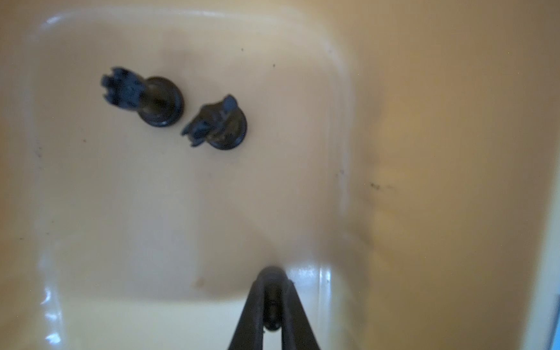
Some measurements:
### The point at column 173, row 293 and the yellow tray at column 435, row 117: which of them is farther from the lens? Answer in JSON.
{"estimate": "point at column 173, row 293"}

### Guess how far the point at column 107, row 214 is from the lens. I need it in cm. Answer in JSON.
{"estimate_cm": 9.2}

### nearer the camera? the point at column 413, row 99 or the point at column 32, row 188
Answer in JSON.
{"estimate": "point at column 413, row 99"}

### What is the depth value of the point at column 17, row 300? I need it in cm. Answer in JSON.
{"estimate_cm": 8.6}

